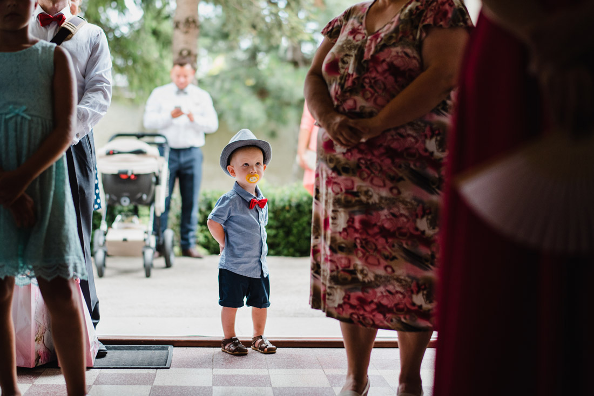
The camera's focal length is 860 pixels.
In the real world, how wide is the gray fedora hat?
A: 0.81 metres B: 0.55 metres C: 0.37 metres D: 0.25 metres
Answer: D: 0.25 metres
